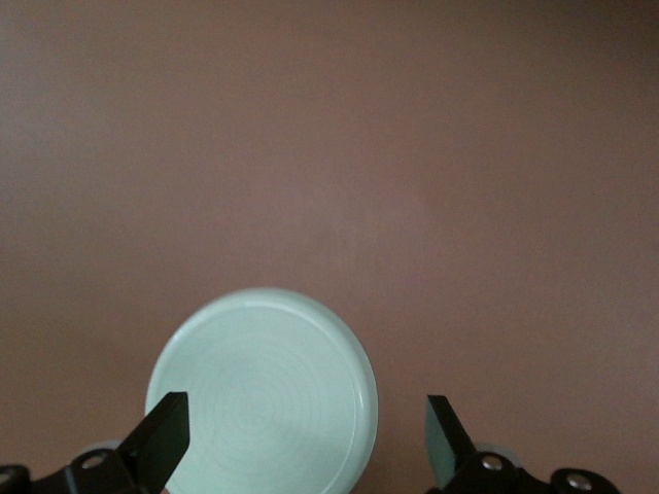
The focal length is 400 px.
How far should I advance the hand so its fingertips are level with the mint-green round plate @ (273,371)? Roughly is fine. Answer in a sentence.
The axial distance from the jaws to the mint-green round plate @ (273,371) is 5 in.
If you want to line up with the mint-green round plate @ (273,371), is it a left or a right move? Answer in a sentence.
To bring the tool in line with the mint-green round plate @ (273,371), nudge it left.
